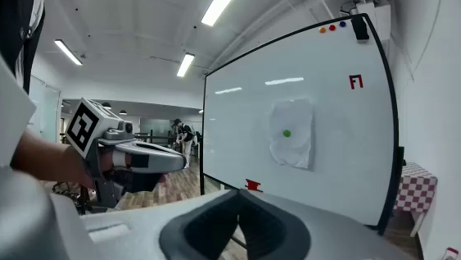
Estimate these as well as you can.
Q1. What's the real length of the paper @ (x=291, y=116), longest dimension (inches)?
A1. 11.6

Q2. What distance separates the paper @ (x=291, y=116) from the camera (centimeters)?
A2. 53.4

